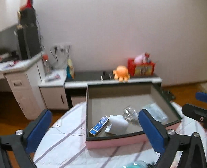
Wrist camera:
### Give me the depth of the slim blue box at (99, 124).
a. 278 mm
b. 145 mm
a. 278 mm

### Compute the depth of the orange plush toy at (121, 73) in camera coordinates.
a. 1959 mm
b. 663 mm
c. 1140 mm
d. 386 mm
c. 1140 mm

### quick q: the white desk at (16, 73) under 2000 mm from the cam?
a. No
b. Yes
b. Yes

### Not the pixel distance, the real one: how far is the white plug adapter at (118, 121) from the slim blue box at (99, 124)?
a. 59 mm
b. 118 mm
a. 59 mm

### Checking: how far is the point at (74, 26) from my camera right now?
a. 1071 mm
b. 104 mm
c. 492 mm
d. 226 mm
a. 1071 mm

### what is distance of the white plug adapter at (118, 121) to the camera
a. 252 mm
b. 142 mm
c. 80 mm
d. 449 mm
a. 252 mm

